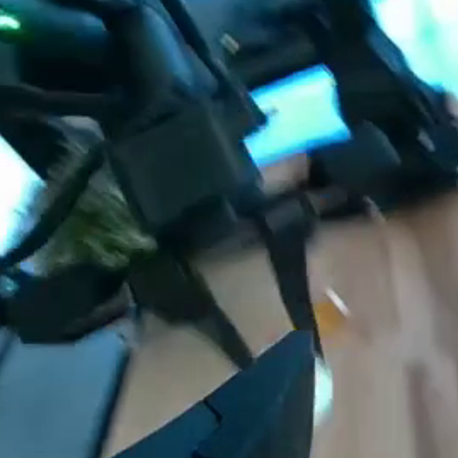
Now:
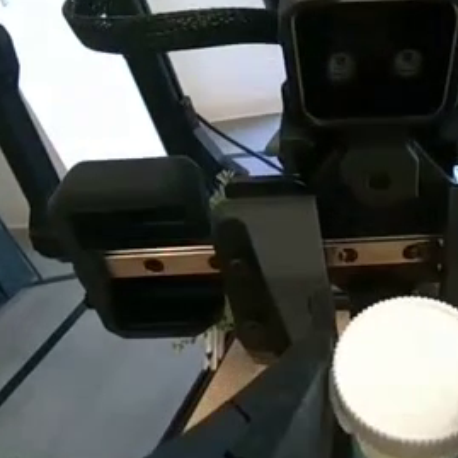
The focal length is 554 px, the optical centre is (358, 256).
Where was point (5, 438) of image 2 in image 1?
out of view
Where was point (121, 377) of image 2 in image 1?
[69, 403]
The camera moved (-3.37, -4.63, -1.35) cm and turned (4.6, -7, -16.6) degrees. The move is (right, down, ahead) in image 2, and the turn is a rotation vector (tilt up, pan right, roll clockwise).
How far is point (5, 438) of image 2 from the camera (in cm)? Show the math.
Match in image 1: out of view, so can't triangulate
Estimated depth: about 178.5 cm
